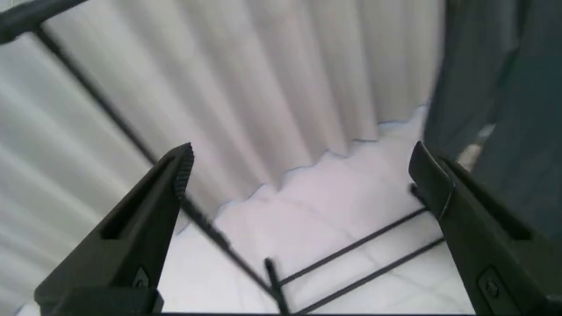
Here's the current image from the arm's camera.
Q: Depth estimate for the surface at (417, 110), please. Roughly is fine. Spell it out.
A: five feet
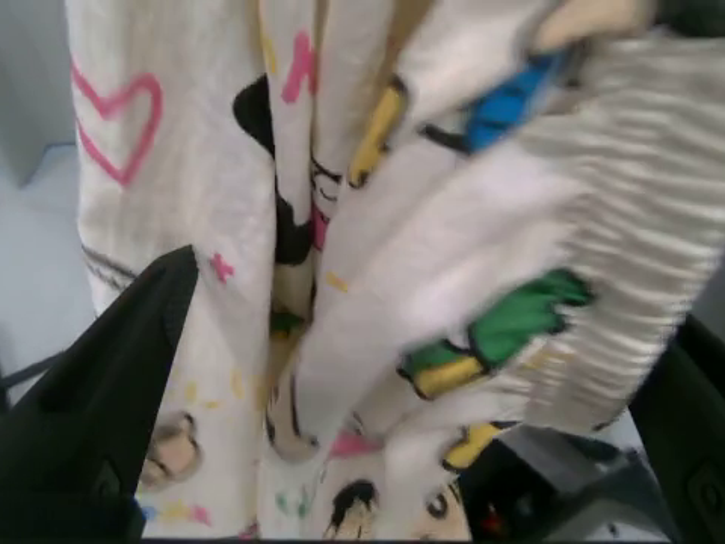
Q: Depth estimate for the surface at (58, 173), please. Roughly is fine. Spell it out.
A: four feet
